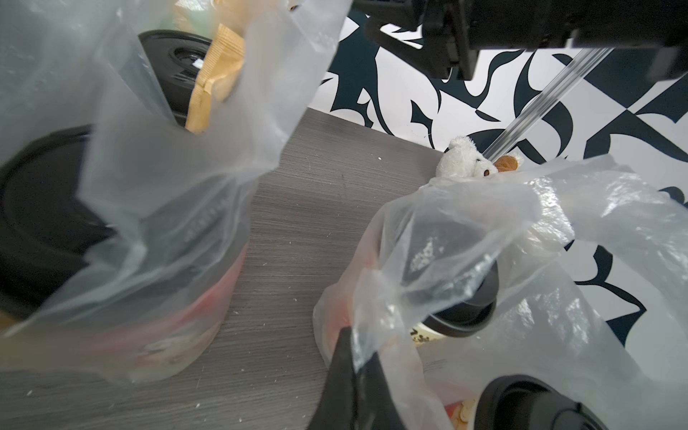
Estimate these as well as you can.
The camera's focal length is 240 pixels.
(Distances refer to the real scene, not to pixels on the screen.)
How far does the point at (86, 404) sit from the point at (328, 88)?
~55.7 centimeters.

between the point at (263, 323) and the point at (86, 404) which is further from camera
The point at (263, 323).

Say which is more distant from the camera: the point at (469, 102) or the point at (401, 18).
The point at (469, 102).

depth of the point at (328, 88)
~55.0 centimeters.

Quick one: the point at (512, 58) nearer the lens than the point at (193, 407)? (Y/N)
N.

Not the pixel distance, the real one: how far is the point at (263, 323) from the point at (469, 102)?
~68.8 centimeters.

